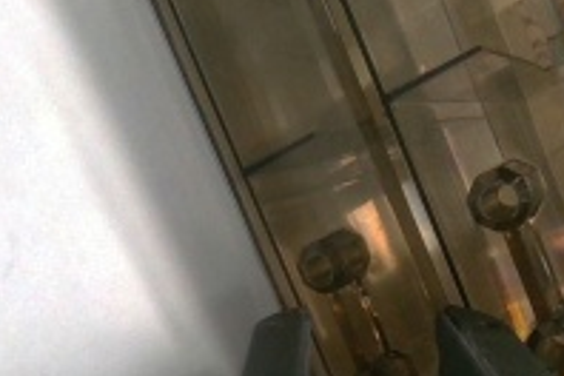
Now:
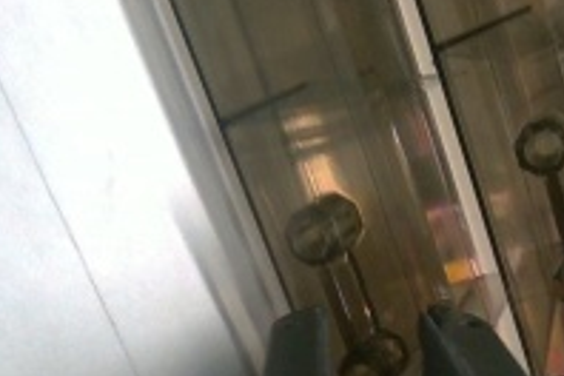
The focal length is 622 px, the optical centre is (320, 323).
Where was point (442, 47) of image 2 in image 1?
[391, 96]
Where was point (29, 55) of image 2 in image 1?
out of view
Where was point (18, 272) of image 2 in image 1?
out of view
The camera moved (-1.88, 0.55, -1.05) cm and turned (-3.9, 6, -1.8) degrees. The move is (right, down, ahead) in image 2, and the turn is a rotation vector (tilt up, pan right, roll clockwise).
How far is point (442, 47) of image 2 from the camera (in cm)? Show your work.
Match in image 1: (391, 96)
Lens distortion: small
Corrected for the turn = (391, 96) rotated by (3.9, -6, 1.8) degrees = (334, 50)
Disparity in x = 334 - 442 = -108 px
Pixels from centre = 334 - 320 = 14 px
Depth = (focal length * move right - pixels from centre * move ahead) / disparity = (622 * (-1.88) - 14 * (-1.05)) / (-108) = (-1169.36 - (-14.7)) / (-108) = -1154.66 / (-108) = 10.7 cm
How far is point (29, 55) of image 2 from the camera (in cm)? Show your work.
Match in image 1: out of view, so can't triangulate
Depth ~ 8.2 cm
